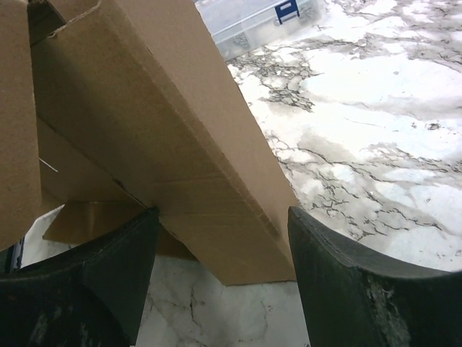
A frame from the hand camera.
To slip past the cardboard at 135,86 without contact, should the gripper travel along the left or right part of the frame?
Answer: right
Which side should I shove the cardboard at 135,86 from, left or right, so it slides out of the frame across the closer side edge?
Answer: right
